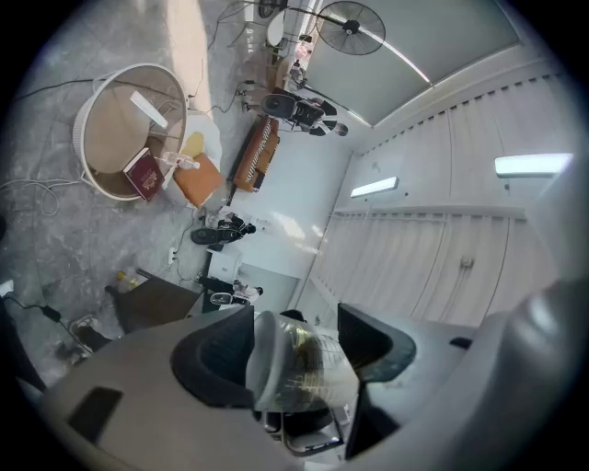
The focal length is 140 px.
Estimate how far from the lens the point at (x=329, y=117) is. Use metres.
1.546

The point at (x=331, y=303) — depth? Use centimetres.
260.5

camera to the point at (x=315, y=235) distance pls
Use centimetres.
389.1

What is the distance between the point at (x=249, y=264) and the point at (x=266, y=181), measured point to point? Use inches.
89.5

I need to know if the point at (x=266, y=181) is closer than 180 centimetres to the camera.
no

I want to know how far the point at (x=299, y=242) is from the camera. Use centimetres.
382.9

